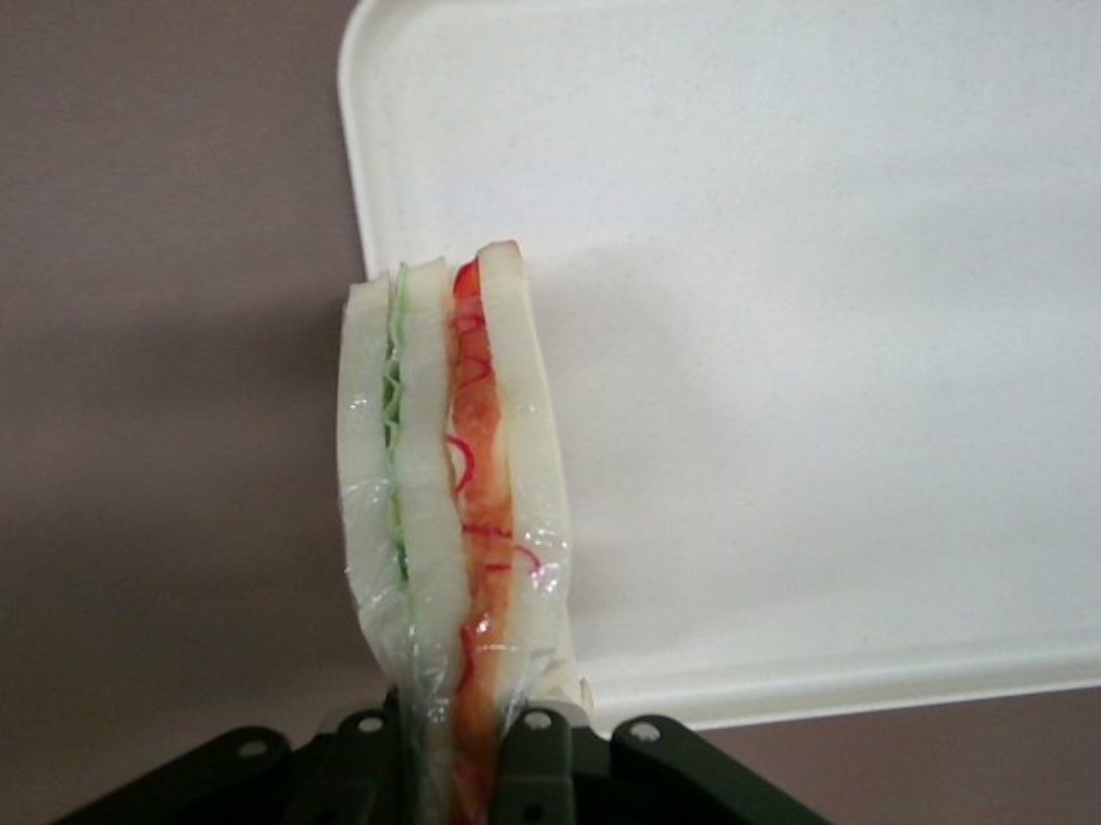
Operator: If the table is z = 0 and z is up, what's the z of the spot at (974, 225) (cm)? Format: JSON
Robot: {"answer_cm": 0.0}
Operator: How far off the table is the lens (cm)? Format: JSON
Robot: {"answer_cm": 22.5}
